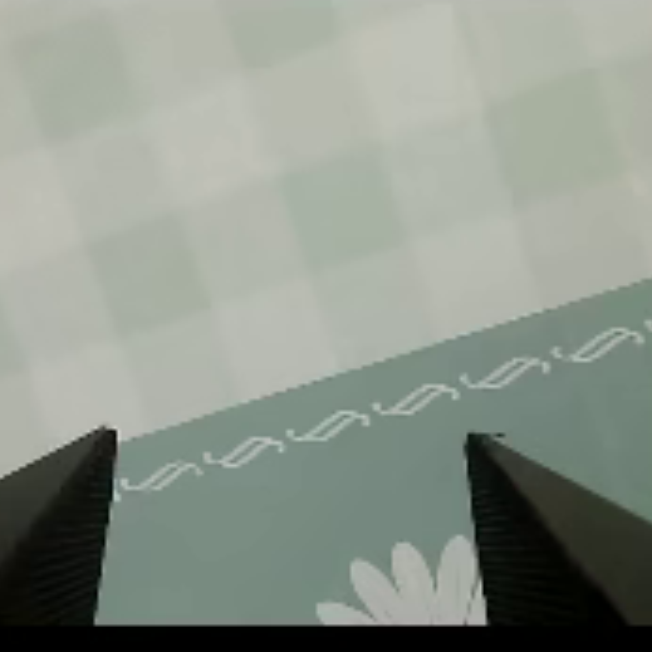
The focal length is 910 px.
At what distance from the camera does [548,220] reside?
0.329 meters

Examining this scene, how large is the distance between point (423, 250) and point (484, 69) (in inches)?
2.65

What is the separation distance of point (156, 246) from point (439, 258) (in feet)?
0.347

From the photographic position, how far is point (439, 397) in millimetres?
344

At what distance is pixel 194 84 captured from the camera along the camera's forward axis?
1.076 ft

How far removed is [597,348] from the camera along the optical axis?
1.103 feet

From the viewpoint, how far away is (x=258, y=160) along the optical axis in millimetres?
332

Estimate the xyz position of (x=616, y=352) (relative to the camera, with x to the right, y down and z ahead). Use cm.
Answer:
(10.7, 1.0, 33.6)

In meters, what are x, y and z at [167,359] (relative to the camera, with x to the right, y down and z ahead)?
(-0.061, 0.013, 0.348)

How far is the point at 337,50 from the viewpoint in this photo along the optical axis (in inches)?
12.69

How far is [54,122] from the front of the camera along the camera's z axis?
13.16 inches

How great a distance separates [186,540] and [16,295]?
11.7 cm

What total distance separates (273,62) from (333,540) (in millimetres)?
184

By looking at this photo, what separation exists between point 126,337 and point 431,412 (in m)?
0.121

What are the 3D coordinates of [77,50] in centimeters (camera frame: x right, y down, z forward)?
(-9.1, -10.1, 32.9)

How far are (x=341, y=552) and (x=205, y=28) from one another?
20.5cm

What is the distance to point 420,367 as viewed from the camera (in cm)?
34.2

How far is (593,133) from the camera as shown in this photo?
32.2cm
